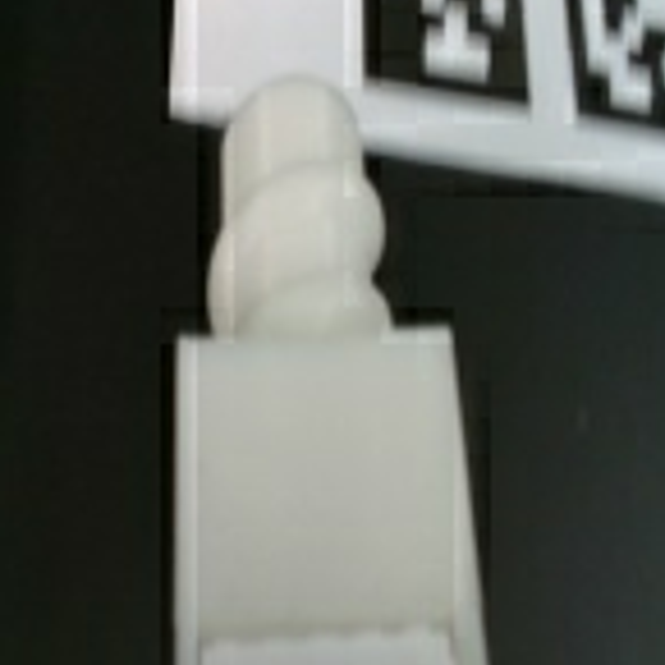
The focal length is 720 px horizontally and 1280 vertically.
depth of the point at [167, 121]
0.183 meters from the camera.
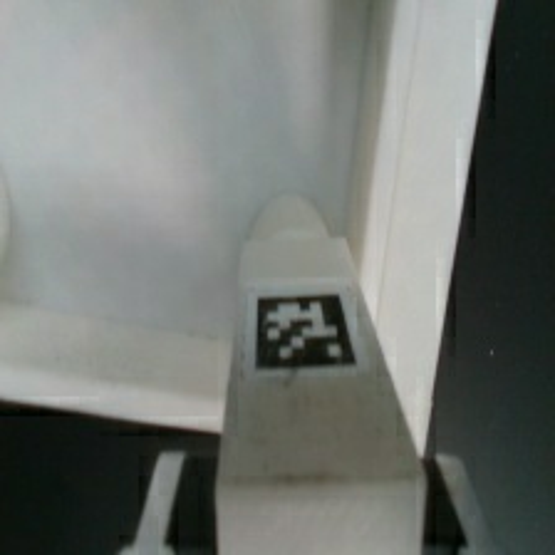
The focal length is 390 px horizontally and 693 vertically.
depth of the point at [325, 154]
0.137 meters from the camera.
